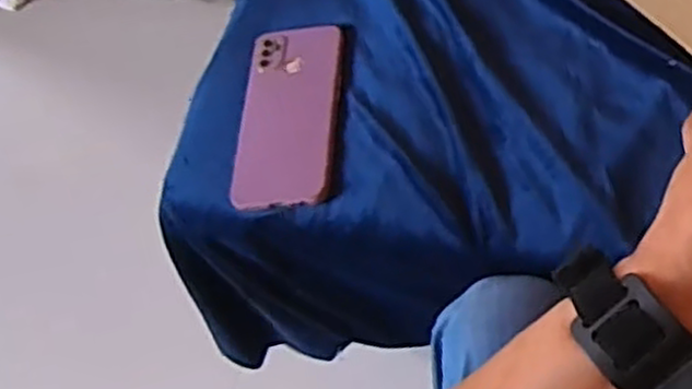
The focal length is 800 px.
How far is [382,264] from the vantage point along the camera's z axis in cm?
59.7

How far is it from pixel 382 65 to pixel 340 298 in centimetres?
19.6

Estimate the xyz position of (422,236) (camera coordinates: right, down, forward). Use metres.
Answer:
(0.054, 0.029, 0.556)

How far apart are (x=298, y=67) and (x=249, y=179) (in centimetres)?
10.6

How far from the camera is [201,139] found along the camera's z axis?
671mm

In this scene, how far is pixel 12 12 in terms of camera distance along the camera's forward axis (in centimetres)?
156.8

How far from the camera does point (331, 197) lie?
1.961ft

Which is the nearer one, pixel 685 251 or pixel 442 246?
pixel 685 251

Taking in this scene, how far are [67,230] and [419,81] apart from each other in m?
1.31

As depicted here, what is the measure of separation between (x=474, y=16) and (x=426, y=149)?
0.395 ft

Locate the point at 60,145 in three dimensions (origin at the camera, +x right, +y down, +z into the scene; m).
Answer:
(-0.555, -0.095, 1.640)

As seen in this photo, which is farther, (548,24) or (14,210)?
(14,210)

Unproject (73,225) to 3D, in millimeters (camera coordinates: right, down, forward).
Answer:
(-561, 65, 1736)

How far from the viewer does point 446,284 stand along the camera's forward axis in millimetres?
566

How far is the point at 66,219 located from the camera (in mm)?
1735

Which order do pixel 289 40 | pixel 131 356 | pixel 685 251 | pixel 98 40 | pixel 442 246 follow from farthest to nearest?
pixel 131 356 > pixel 98 40 > pixel 289 40 > pixel 442 246 > pixel 685 251

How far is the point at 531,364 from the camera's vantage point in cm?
31.9

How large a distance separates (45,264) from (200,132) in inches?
46.87

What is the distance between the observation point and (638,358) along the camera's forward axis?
294mm

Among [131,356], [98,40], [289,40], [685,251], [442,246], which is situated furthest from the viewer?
[131,356]

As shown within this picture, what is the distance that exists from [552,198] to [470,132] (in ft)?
0.26

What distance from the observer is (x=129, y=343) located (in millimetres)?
1806

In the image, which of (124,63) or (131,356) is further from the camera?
(131,356)
